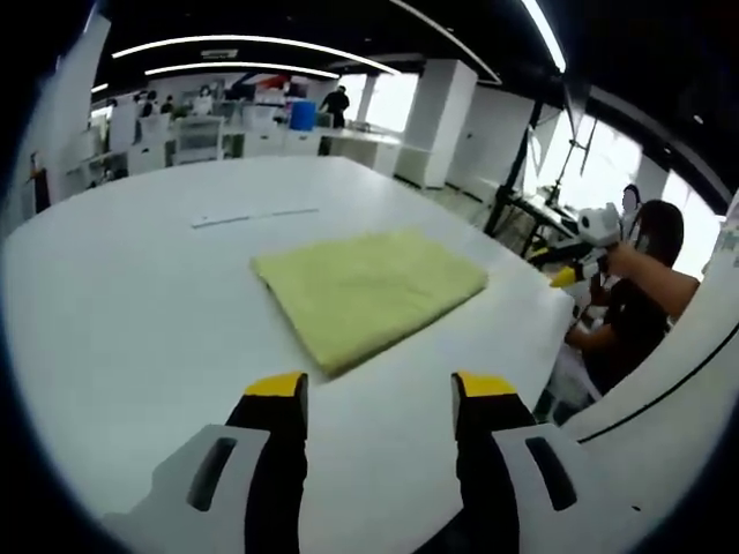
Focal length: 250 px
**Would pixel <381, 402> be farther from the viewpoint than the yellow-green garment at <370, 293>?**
No

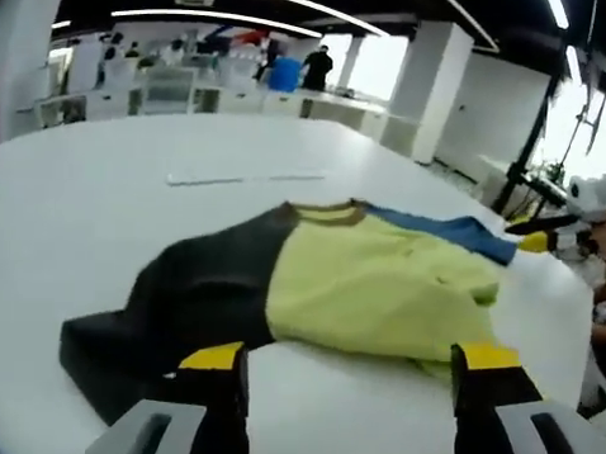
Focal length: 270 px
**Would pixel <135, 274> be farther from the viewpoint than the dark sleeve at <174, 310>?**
Yes

